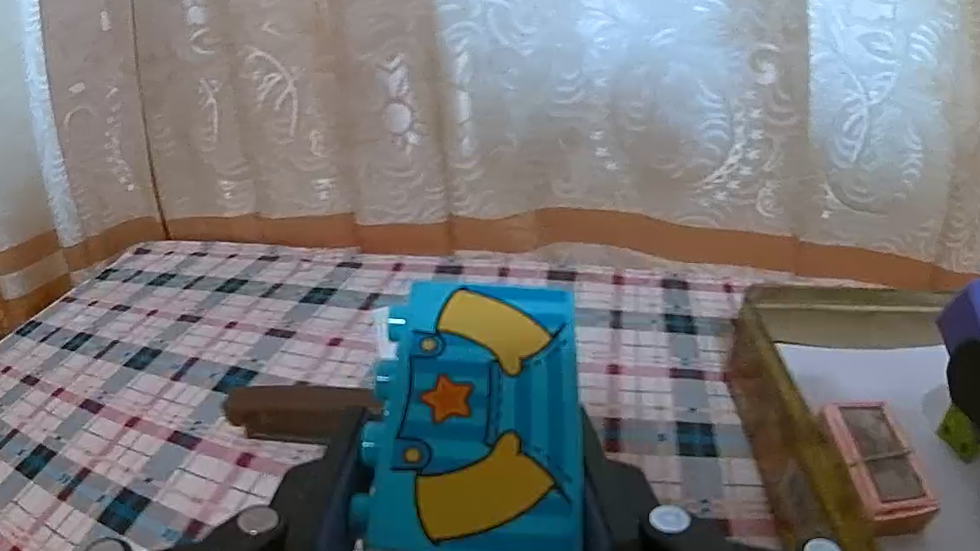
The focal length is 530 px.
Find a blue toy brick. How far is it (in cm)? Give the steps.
Position in the image: (475, 442)
Endpoints: (365, 428), (581, 441)
Apparent size = √((581 − 365)² + (441 − 428)²) = 216 px
Real size ≈ 4.2 cm
Distance from the camera = focal length × real size ÷ apparent size = 530 × 4.2 ÷ 216 = 10.3 cm
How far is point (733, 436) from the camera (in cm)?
23.1
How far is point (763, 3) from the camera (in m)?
0.27
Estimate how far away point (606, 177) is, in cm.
39.8
